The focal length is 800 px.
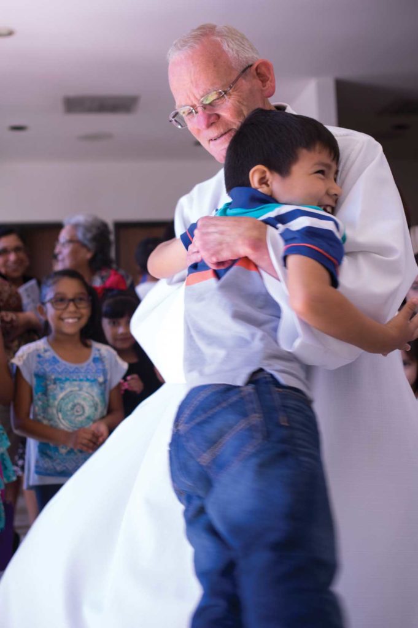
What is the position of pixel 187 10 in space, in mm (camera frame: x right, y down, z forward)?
(-134, -1897, 5016)

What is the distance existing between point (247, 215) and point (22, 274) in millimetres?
3433

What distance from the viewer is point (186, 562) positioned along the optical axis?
5.41 ft

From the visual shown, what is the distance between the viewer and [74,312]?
328cm

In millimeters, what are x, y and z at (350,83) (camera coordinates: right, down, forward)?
(1192, -1946, 6773)

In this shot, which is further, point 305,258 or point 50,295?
point 50,295

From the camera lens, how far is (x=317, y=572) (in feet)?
3.71

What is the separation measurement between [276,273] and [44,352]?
6.63 feet

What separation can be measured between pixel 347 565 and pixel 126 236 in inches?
337

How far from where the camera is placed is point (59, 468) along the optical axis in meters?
3.04

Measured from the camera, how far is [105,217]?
32.0 feet

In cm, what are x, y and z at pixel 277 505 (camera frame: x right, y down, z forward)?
(10, 27, 114)

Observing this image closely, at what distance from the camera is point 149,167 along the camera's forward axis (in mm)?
9914

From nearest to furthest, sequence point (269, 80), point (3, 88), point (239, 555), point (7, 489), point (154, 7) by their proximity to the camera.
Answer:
point (239, 555) < point (269, 80) < point (7, 489) < point (154, 7) < point (3, 88)

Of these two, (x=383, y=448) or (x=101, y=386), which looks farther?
(x=101, y=386)

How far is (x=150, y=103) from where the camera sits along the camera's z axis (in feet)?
23.3

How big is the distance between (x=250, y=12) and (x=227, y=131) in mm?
3582

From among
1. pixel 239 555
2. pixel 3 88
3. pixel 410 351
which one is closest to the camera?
pixel 239 555

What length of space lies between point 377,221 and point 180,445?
0.58 m

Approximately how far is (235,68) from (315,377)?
0.77m

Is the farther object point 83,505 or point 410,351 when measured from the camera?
point 410,351

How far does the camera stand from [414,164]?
1045 centimetres

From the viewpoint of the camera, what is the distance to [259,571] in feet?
3.73
